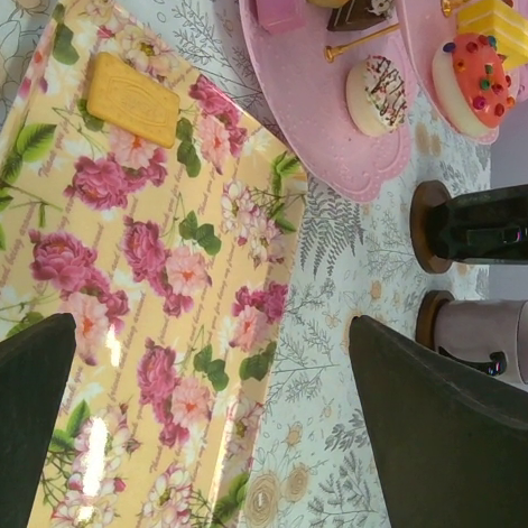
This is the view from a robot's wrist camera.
If the robot grabbed at the view's centre and missed the floral tray at 127,233, on which side of the floral tray at 127,233 did that attempt land, right or left? Right
For the black mug to be kept by the crop, which half of the frame should be trimmed off, left or right? Left
Compared with the left side of the image, does the right side show more or less of the black mug? More
